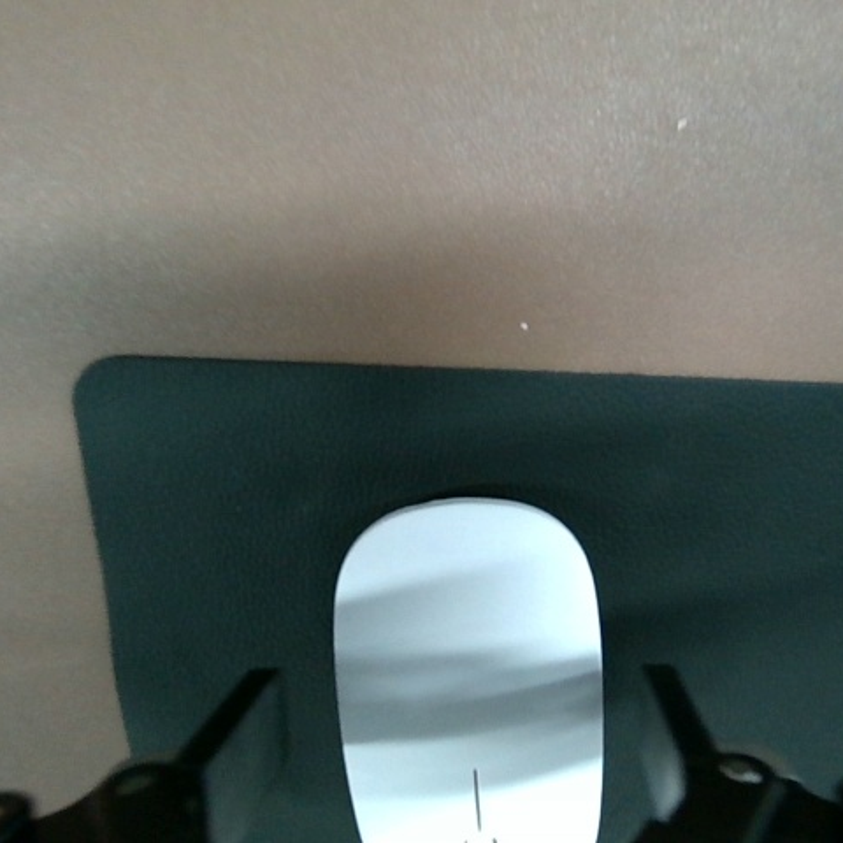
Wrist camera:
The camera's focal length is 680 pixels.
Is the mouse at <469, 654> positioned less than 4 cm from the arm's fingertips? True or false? True.
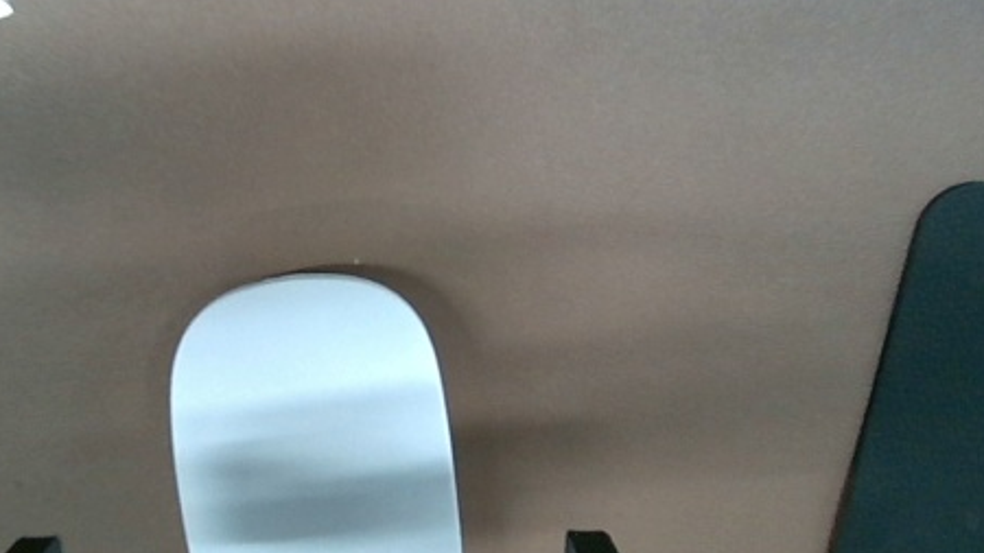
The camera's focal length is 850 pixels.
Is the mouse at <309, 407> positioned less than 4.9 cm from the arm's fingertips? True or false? True.
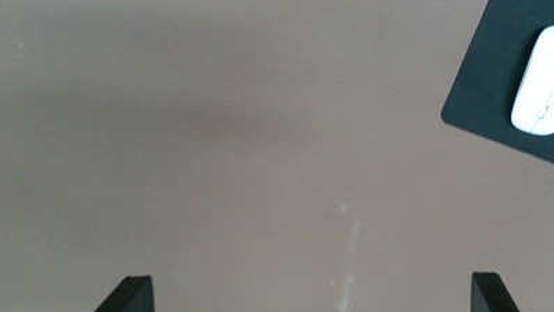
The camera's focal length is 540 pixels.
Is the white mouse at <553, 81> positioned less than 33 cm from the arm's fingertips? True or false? False.
